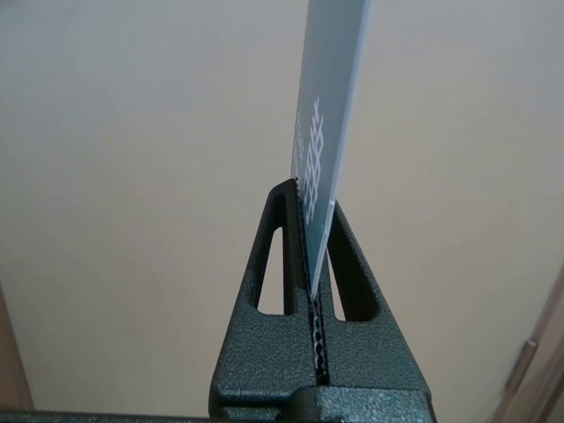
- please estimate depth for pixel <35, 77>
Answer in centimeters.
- roughly 49.7 cm
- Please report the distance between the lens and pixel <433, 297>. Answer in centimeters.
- roughly 66.2 cm
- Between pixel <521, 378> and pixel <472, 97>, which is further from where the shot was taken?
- pixel <521, 378>
